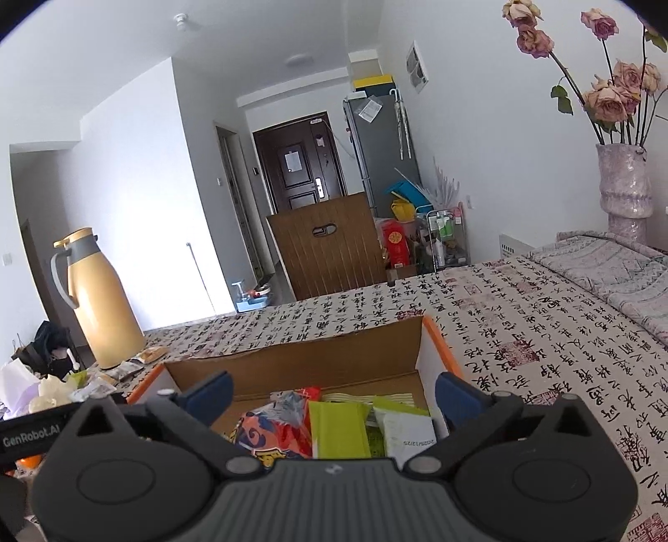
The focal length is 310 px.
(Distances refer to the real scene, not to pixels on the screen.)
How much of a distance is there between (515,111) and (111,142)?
334.8cm

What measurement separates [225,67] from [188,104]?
0.813 meters

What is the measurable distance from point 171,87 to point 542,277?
3137 mm

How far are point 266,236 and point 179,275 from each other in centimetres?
166.2

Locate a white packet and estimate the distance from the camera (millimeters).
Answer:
[407, 430], 228 millimeters

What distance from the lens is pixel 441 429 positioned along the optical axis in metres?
0.225

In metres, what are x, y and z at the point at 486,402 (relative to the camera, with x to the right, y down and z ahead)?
(0.047, 0.032, 0.086)

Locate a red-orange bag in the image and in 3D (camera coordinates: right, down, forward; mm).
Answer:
(276,430), at (-50, 109, 244)

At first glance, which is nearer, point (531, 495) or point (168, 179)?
point (531, 495)

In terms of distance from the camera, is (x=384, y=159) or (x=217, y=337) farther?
(x=384, y=159)

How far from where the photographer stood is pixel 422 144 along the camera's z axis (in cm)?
235.5

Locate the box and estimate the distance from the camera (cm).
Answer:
(301, 367), 33.9 cm

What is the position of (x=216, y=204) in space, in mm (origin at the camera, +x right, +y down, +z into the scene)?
(-1176, -960, 2804)

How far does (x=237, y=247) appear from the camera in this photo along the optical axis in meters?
3.180

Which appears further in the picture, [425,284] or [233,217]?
[233,217]

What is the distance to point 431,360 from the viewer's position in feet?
0.897

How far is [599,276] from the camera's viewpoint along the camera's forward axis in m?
0.379

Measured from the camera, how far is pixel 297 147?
4299 millimetres

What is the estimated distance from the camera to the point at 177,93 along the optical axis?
2103 millimetres

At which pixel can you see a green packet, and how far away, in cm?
(338, 430), 21.2 cm

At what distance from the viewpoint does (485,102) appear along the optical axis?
107.6cm
